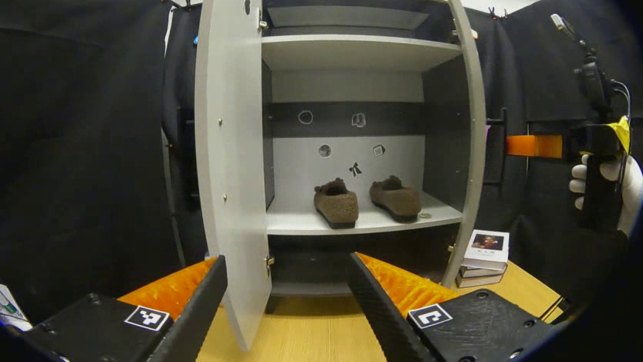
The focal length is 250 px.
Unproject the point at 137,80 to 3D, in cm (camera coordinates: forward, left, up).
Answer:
(69.9, 72.4, 43.2)

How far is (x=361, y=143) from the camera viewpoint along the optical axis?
74.4cm

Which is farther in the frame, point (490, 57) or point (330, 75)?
point (490, 57)

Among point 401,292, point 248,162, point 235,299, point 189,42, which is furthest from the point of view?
point 189,42

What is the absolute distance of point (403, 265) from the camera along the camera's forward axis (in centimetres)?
64.3

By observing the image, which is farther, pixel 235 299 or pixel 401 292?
pixel 235 299

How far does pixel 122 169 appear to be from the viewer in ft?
2.30

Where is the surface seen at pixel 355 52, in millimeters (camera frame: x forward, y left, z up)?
(504, -89, 339)

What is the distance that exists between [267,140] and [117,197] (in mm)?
642

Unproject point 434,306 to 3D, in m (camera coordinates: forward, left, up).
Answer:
(0.083, -0.048, -0.061)

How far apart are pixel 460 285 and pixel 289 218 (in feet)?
2.11

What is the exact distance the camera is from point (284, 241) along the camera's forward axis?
792 millimetres

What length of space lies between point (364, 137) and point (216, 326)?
0.78 metres

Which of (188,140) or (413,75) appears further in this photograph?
(188,140)

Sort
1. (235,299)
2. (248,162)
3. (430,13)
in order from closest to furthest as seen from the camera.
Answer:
1. (235,299)
2. (248,162)
3. (430,13)

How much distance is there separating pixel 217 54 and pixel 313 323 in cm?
66.2

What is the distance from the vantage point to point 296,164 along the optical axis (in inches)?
29.53

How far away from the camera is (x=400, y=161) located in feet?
2.51

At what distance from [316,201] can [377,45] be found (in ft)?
1.44

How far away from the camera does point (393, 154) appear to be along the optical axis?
759 millimetres

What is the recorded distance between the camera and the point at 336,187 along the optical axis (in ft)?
2.01

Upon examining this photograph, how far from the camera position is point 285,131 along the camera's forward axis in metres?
0.72

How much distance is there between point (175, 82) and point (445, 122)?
3.556 ft
